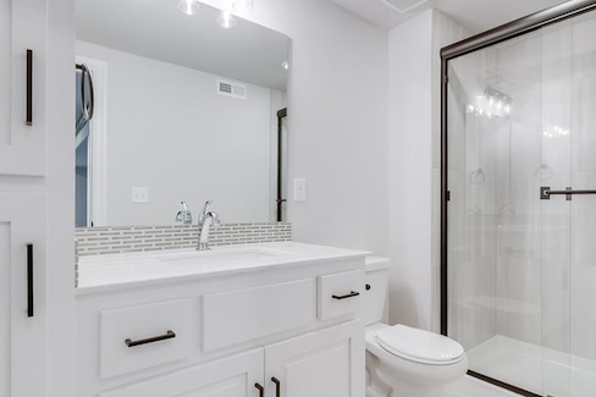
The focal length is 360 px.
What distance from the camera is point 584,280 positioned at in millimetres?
2270

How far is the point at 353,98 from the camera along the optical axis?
230 centimetres

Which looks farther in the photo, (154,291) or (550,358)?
(550,358)

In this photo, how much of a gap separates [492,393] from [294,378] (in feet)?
5.02

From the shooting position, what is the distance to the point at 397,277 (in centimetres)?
243

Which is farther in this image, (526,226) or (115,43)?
(526,226)

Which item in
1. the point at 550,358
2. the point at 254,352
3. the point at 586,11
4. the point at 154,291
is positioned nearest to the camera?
the point at 154,291

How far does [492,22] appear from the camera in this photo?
2.50 metres

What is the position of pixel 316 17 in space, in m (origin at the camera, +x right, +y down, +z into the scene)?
(0.11, -1.05, 2.12)

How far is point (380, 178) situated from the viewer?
97.2 inches

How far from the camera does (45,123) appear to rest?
2.52 feet

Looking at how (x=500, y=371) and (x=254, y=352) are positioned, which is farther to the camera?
(x=500, y=371)

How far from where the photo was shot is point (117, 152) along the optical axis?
146cm

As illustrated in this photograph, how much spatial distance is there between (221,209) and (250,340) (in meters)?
0.79

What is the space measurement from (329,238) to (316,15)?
4.30ft

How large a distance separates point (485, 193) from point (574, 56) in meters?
0.99

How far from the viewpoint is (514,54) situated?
241cm

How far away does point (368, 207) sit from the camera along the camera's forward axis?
2.36m

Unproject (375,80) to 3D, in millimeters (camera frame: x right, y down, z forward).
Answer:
(532, -805, 2456)

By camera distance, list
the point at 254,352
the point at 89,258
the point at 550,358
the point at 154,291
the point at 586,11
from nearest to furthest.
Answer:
the point at 154,291
the point at 254,352
the point at 89,258
the point at 586,11
the point at 550,358

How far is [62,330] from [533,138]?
270cm

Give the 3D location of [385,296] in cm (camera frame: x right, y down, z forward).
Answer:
(52, 58, 210)

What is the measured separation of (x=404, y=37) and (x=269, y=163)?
4.54 ft
